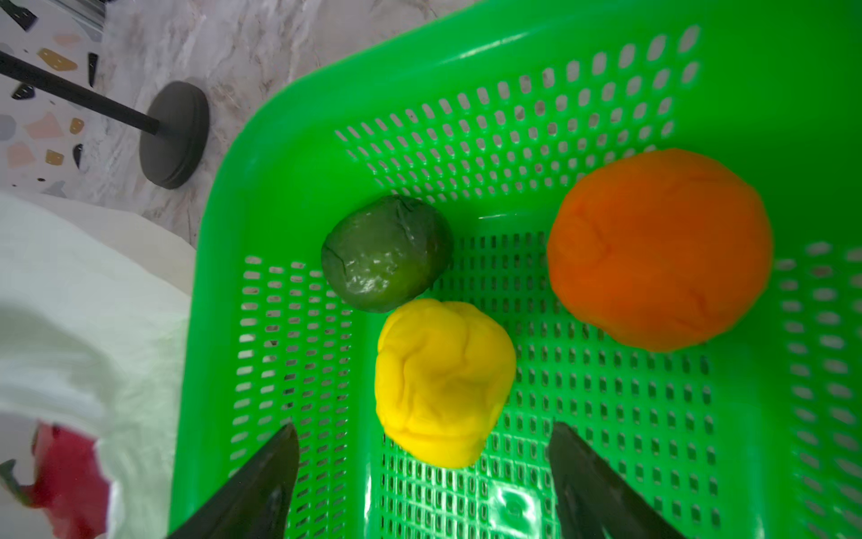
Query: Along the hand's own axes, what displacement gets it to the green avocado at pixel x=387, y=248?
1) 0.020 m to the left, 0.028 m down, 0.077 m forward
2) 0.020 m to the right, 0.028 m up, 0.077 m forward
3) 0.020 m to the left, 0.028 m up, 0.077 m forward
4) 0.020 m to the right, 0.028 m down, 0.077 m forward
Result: 3)
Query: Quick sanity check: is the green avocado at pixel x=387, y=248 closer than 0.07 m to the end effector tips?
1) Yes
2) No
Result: 2)
